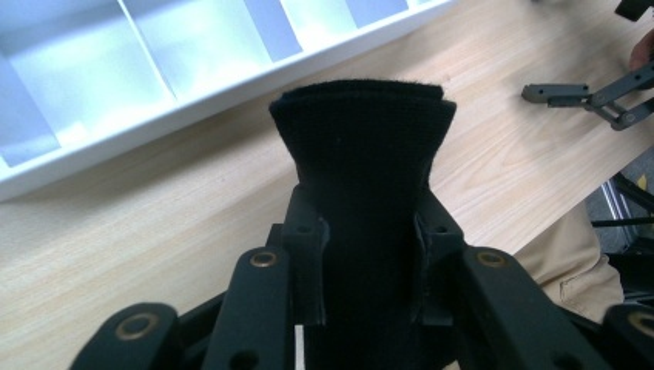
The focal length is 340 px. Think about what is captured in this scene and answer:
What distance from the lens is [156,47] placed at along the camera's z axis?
18.2 cm

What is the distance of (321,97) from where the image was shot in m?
0.077

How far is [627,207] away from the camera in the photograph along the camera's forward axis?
117.9 cm

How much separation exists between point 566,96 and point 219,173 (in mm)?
245

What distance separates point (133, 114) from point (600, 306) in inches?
19.39

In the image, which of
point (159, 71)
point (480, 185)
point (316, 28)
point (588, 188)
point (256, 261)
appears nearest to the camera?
point (256, 261)

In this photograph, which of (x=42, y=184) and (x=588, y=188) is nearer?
(x=42, y=184)

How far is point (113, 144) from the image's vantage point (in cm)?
12.8

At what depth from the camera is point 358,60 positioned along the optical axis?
0.223 metres

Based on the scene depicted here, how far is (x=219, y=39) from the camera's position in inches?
7.51

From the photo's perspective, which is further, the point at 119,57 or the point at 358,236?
the point at 119,57

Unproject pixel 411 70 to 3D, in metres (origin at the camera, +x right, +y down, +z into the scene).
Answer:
(0.059, -0.081, 0.236)

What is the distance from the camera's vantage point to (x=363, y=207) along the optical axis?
3.35 inches

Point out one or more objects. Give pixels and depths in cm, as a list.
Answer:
- black fabric (363, 131): 7.9 cm

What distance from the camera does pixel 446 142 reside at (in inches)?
9.75

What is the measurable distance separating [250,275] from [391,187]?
0.040 meters

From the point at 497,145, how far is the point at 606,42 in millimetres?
155

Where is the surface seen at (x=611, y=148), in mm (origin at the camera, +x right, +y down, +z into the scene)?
(260, -33, 303)
